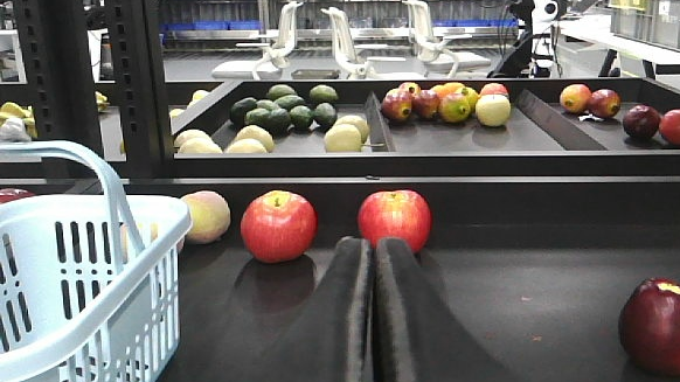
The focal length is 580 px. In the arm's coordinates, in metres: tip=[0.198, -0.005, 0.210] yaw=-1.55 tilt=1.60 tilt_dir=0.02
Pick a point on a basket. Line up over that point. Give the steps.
Basket: pixel (89, 312)
Going straight down, the gripper lands: below the picture
Offset right in the picture ≈ -0.182 m
Offset up in the picture ≈ 0.232 m
Picture right, in the arm's axes = (cos(yaw), sin(yaw)) = (cos(-1.55), sin(-1.55)) = (0.021, -1.000)
Picture up, in the arm's axes = (-sin(yaw), cos(yaw)) = (1.000, 0.021)
Move = offset right * picture right + offset up * picture up = -0.182 * (0.021, -1.000) + 0.232 * (1.000, 0.021) = (0.228, 0.187) m
New position = tip + move = (0.198, -0.005) + (0.228, 0.187) = (0.426, 0.182) m
Length of the move = sqrt(0.228^2 + 0.187^2) = 0.295 m
Already lined up (within 0.02 m)? 0.295 >= 0.02, so no
